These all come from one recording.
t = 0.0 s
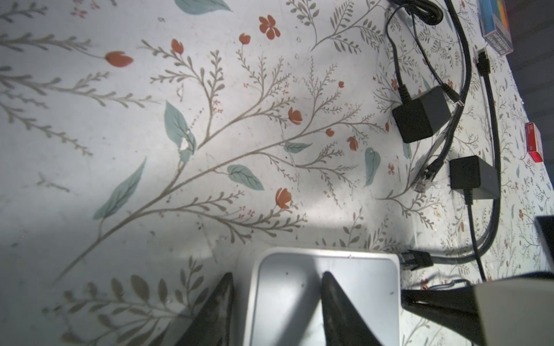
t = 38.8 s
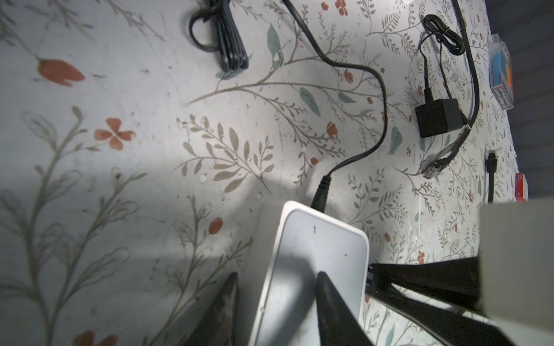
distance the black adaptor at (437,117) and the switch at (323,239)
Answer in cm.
Approx. 20.3 centimetres
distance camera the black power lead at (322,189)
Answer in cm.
Approx. 12.2 centimetres
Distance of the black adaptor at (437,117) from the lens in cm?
Approx. 20.9 centimetres
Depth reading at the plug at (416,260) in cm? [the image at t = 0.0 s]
Approx. 15.2 centimetres
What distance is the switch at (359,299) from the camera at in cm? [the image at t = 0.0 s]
Approx. 10.8 centimetres
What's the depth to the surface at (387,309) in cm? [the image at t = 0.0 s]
Approx. 11.6 centimetres
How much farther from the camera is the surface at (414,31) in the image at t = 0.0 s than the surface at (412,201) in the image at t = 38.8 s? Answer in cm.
3.8 centimetres
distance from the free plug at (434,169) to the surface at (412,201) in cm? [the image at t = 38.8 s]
Approx. 4.5 centimetres
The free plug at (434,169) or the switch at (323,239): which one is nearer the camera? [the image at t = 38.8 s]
The switch
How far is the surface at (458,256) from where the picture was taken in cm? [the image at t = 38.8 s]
Approx. 24.6 centimetres
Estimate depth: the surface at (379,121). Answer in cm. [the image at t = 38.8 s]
Approx. 18.4 centimetres
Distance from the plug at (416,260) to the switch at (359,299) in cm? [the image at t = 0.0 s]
Approx. 7.8 centimetres
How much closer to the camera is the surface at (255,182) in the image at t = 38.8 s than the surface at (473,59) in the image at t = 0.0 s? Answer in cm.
21.9 centimetres
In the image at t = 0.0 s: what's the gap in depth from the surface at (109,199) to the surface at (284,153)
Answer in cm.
Approx. 4.4 centimetres
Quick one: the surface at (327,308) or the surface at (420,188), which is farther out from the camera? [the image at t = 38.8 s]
The surface at (420,188)
